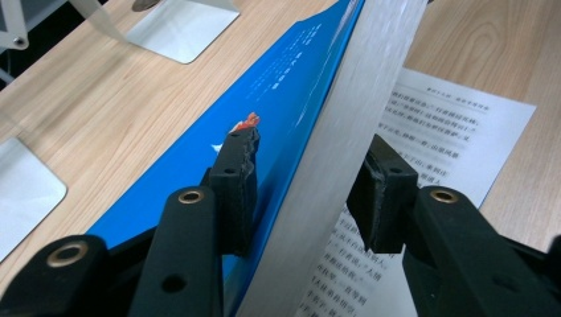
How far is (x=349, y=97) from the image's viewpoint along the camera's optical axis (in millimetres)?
83

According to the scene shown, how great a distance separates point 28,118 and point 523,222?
1.436 feet

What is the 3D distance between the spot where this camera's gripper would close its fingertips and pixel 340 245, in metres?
0.07

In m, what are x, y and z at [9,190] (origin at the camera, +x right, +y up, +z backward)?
(-0.241, -0.029, -0.253)

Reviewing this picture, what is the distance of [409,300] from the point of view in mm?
140

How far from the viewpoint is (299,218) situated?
0.08 m

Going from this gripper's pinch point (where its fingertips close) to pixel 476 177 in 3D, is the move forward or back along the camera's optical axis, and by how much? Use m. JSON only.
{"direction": "forward", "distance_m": 0.049}

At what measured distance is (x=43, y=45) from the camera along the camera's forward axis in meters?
1.65

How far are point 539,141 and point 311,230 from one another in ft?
0.53

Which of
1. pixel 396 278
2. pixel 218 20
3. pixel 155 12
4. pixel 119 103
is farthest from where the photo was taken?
pixel 155 12

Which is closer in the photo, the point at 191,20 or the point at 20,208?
the point at 20,208

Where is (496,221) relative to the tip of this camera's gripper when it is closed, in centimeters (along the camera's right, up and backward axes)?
(10.1, -3.0, -3.5)

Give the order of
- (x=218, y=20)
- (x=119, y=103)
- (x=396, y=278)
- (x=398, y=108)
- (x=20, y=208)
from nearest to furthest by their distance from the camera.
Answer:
(x=396, y=278) < (x=398, y=108) < (x=20, y=208) < (x=119, y=103) < (x=218, y=20)

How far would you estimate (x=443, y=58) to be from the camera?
21.1 centimetres

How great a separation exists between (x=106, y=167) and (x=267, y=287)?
0.22 m

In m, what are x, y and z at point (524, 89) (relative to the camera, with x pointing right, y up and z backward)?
(0.154, 0.044, -0.180)

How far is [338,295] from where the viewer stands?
0.15 meters

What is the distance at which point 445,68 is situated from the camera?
206 millimetres

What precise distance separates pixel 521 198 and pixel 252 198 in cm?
14.8

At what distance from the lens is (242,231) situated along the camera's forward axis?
0.08 meters

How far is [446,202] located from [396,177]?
0.042 ft

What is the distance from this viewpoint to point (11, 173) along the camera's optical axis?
10.48 inches

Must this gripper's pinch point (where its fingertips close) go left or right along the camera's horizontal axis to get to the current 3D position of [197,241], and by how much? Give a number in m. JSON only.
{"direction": "left", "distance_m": 0.027}

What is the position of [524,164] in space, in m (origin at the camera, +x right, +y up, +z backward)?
(0.135, -0.003, -0.157)

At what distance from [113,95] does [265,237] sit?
0.927 feet

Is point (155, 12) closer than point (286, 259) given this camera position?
No
